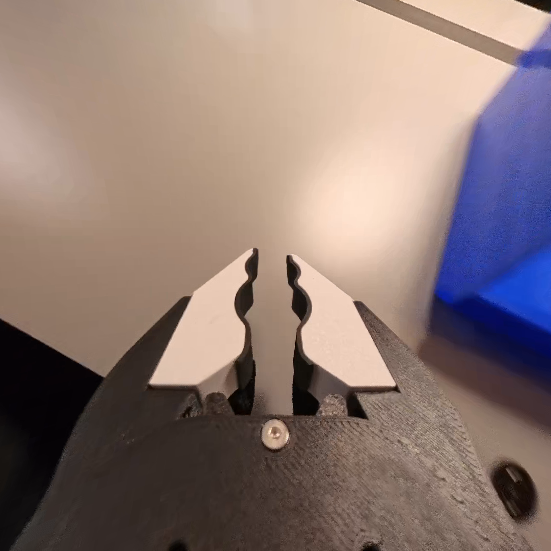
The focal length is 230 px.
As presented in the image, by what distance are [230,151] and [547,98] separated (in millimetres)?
247

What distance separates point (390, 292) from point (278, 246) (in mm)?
106

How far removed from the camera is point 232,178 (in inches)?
8.83

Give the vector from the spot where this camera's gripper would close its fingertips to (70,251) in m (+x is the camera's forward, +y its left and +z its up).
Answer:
(0.032, 0.164, 0.006)

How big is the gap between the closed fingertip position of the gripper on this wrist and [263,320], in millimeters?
58

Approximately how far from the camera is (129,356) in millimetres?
71

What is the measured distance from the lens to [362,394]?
0.207 feet

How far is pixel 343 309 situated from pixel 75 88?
34.7 centimetres

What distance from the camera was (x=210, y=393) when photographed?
0.211 ft

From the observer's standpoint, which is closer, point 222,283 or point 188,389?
point 188,389

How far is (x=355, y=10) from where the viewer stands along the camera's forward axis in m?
0.337

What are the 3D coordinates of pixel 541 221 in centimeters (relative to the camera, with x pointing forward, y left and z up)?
(12.2, -14.0, 2.8)

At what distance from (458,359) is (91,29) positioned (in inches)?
20.22

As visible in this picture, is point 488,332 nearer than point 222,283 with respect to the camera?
No

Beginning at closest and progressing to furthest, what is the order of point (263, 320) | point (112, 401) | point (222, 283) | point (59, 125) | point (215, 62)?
point (112, 401) → point (222, 283) → point (263, 320) → point (59, 125) → point (215, 62)

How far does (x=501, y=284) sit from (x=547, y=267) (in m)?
0.061

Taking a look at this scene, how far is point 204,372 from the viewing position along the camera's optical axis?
0.220ft

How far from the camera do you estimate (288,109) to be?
0.856 feet

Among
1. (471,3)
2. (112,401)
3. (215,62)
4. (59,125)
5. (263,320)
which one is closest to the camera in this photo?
(112,401)

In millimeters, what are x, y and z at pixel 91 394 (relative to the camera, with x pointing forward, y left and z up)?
(165, 131, -85)

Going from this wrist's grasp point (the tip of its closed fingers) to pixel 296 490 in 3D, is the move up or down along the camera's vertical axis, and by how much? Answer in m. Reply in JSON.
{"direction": "down", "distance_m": 0.053}

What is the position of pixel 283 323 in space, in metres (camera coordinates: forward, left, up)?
(0.184, -0.006, -0.039)

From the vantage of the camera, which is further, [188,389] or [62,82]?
[62,82]

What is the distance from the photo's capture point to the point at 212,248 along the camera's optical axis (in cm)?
19.9

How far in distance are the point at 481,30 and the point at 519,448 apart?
21.62 inches

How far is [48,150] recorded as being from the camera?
0.213m

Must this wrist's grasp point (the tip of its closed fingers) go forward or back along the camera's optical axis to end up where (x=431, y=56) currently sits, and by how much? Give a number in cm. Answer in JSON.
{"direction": "forward", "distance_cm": 16.5}
